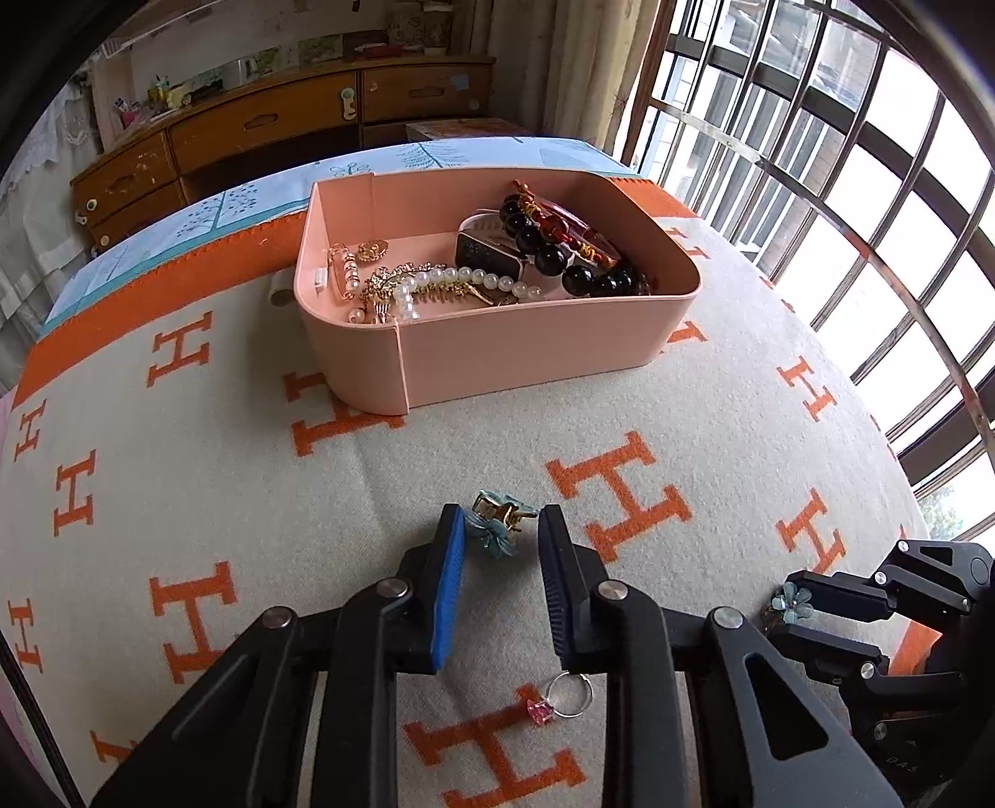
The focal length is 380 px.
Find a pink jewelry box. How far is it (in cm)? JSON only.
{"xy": [461, 352], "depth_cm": 13.1}
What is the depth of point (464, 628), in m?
0.111
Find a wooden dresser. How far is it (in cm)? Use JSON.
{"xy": [374, 107], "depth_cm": 66.7}
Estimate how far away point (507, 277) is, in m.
0.177
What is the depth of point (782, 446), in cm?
16.3
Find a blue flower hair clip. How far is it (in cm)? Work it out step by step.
Position in the image: (495, 514)
Endpoints: (482, 547), (511, 496)
Apparent size = √((511 − 482)² + (547 − 496)²) = 59 px
Actual size ≈ 2.0 cm
Depth = focal length × actual size / apparent size = 380 × 2.0 / 59 = 12.9 cm
